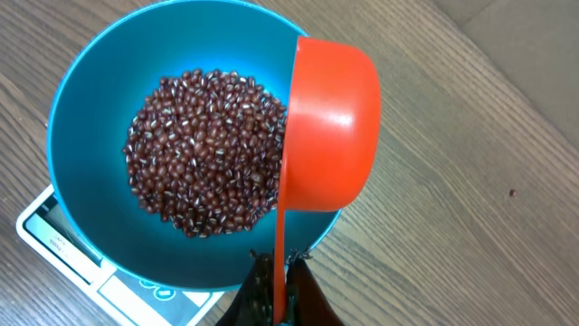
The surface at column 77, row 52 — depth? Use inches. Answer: 9.9 in
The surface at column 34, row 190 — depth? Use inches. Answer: 9.1 in
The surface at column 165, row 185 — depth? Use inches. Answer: 7.8 in
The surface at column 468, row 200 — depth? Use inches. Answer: 11.8 in
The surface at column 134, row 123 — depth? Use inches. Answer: 8.0 in
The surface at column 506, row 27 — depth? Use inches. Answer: 11.8 in
